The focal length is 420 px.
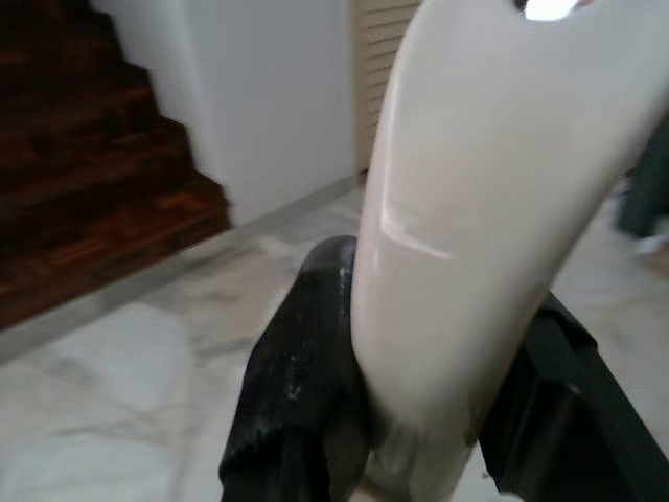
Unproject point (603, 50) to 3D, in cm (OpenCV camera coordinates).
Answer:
(3.8, -2.7, 6.0)

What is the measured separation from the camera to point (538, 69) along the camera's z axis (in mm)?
64

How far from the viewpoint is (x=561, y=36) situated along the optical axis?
2.40 inches

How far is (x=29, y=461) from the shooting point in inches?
33.84

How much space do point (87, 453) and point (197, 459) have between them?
0.23m

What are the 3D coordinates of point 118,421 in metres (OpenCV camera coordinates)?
(-0.467, 0.381, 0.908)

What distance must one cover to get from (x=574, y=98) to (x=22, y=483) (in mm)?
1115

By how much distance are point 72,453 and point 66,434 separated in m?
0.05

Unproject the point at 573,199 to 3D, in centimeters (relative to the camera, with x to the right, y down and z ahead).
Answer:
(4.1, -0.8, 7.3)

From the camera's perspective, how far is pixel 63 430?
0.90m

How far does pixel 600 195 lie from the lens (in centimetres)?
7.5

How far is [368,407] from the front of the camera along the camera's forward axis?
6.5 centimetres

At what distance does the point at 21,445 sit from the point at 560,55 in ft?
3.82

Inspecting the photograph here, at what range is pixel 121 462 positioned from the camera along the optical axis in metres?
0.84

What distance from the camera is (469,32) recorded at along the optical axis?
65 mm

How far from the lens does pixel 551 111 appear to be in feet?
0.22

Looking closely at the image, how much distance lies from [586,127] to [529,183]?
12mm
